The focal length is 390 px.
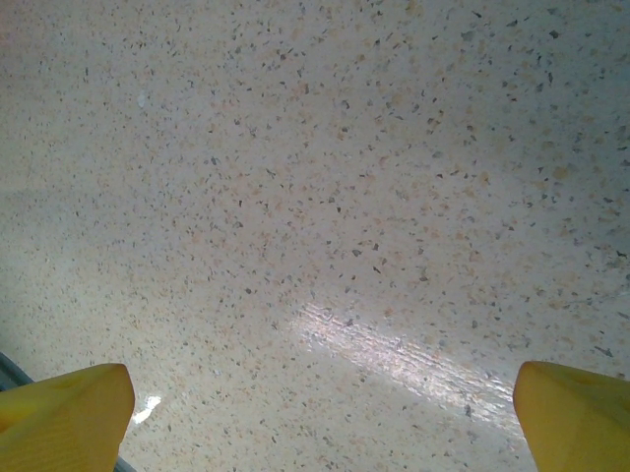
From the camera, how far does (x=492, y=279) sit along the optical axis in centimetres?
14.5

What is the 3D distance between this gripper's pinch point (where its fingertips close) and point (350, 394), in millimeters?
102

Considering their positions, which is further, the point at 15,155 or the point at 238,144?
the point at 15,155

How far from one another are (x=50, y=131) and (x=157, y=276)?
15.9 centimetres

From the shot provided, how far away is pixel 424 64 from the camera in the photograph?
0.483 feet

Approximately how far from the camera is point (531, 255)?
0.450 feet

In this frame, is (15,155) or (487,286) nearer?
(487,286)

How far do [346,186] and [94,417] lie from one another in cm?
12.6

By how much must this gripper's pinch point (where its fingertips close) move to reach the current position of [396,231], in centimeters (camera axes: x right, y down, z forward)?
(3.2, -3.8, 7.0)

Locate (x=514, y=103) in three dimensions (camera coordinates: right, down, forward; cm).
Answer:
(6.9, -4.8, 13.4)

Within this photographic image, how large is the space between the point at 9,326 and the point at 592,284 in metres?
0.500

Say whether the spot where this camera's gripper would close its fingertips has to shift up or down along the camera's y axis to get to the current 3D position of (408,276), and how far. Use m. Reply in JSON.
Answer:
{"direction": "up", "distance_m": 0.019}

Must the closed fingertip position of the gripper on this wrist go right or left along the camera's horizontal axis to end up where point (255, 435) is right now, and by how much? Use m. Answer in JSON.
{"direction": "left", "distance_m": 0.037}

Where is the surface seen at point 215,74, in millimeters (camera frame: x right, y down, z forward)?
(-54, -88, 203)

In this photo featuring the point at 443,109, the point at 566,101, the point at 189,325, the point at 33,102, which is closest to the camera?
the point at 566,101

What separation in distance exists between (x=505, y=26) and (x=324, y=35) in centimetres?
7.3

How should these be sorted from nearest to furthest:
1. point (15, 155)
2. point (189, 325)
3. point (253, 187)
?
point (253, 187) < point (189, 325) < point (15, 155)

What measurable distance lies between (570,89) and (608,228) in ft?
0.154

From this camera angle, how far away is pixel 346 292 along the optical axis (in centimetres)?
17.9

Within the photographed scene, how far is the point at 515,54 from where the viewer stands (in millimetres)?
131

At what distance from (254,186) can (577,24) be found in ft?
0.476

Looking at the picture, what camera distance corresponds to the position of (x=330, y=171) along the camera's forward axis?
175mm

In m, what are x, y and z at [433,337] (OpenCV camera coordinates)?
(0.049, 0.041, 0.161)

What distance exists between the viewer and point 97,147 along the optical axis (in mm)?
269

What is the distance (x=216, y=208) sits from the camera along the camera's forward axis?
0.216 metres

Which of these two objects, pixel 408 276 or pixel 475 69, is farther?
pixel 408 276

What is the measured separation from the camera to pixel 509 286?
14.2 cm
